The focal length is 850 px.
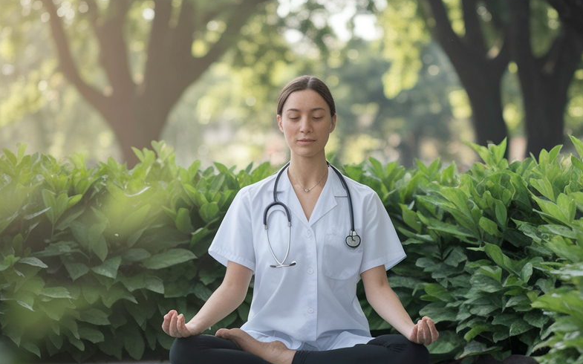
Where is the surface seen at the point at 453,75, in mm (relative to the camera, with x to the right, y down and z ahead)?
(11091, -7299, 57771)

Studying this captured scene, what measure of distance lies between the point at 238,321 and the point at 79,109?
108 ft

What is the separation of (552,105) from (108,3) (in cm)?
1061

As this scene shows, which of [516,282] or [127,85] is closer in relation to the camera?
[516,282]

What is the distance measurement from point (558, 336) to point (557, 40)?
15.5m

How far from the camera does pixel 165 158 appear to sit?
260 inches

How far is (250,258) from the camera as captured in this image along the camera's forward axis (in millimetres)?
4681

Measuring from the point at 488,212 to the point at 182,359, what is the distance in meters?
2.32

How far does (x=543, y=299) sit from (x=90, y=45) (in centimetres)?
2540

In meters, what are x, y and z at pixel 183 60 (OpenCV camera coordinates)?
(-2.59, -2.90, 20.27)

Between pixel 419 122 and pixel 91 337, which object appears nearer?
pixel 91 337

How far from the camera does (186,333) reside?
14.1 feet

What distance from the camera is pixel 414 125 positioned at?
54.7 m

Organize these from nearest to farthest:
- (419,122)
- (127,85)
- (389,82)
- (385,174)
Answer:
1. (385,174)
2. (127,85)
3. (389,82)
4. (419,122)

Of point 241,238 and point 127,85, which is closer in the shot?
point 241,238

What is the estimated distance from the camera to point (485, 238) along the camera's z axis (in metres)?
5.58

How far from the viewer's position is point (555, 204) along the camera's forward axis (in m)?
4.53

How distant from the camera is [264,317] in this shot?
15.2 ft

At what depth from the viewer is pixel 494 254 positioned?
5.29m

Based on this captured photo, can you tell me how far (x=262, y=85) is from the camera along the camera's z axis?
26.1 meters

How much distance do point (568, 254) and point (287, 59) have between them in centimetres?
2121

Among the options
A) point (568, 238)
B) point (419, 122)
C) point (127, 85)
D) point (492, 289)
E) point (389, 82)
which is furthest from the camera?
point (419, 122)

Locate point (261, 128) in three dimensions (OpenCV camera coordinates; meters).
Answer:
(-1.59, -2.77, 44.22)
